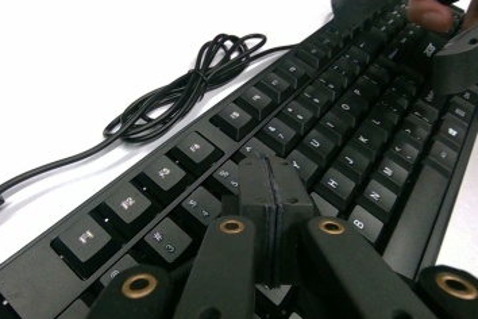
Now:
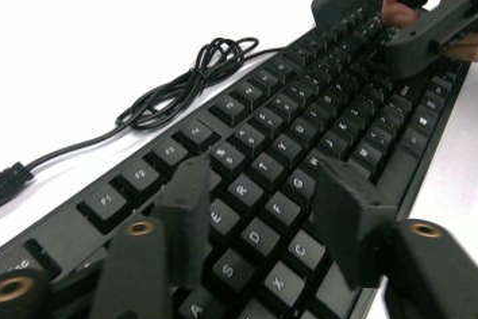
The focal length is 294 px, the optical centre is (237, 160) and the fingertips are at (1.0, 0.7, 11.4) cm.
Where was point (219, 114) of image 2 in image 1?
[222, 125]
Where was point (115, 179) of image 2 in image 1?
[98, 208]
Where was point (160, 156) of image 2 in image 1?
[152, 178]
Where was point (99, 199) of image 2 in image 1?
[78, 235]
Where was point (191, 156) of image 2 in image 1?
[189, 178]
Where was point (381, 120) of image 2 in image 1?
[406, 132]
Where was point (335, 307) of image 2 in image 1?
out of view
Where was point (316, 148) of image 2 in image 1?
[334, 166]
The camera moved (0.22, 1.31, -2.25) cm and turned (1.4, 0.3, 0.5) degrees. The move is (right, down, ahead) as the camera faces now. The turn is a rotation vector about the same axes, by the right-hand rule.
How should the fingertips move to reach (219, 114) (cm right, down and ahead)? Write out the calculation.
Match in image 1: (222, 125)
Lens distortion: small
Corrected for the turn = (222, 125) rotated by (-1.4, -0.3, -0.5) degrees = (220, 132)
Shift in y = 132 - 114 = 18 px
Pixels from centre = 132 - 160 = -28 px
Depth = (focal length · move down - pixels from centre · move ahead) / shift = (294 · 1.31 - (-28) · (-2.25)) / 18 = (385.14 - 63) / 18 = 322.14 / 18 = 17.9 cm
Right of the camera = (x - centre x) · depth / focal length = (219 - 237) · 17.9 / 294 = -1.1 cm
Down from the camera = (y - centre y) · depth / focal length = (114 - 160) · 17.9 / 294 = -2.8 cm
From the fingertips = (right, down, depth) - fingertips = (-1.1, -2.8, 17.9) - (1.0, 0.7, 11.4) = (-2.1, -3.5, 6.5) cm
Would the fingertips close on that exact spot? no
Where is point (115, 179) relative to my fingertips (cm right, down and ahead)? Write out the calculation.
Match in image 1: (98, 208)
Lens distortion: small
Corrected for the turn = (98, 208) rotated by (-1.4, -0.3, -0.5) degrees = (96, 217)
Shift in y = 217 - 179 = 38 px
Pixels from centre = 217 - 160 = 57 px
Depth = (focal length · move down - pixels from centre · move ahead) / shift = (294 · 1.31 - 57 · (-2.25)) / 38 = (385.14 - (-128.25)) / 38 = 513.39 / 38 = 13.5 cm
Right of the camera = (x - centre x) · depth / focal length = (115 - 237) · 13.5 / 294 = -5.6 cm
Down from the camera = (y - centre y) · depth / focal length = (179 - 160) · 13.5 / 294 = 0.9 cm
From the fingertips = (right, down, depth) - fingertips = (-5.6, 0.9, 13.5) - (1.0, 0.7, 11.4) = (-6.6, 0.2, 2.1) cm
Would the fingertips close on that exact spot? no
